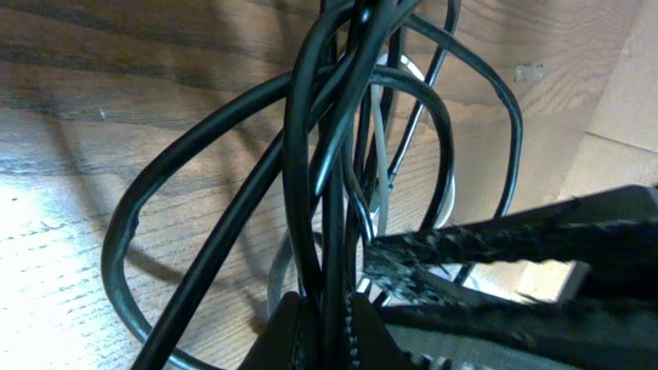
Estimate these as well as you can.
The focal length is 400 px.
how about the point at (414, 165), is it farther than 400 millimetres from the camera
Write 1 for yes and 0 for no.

0

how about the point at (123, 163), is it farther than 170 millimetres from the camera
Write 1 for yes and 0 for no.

0

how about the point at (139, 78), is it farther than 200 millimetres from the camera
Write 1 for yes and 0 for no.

0

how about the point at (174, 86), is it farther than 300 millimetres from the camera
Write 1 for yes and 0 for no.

0

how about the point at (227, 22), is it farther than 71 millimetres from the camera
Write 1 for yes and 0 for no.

1

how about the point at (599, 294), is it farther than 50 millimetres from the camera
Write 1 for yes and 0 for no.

1

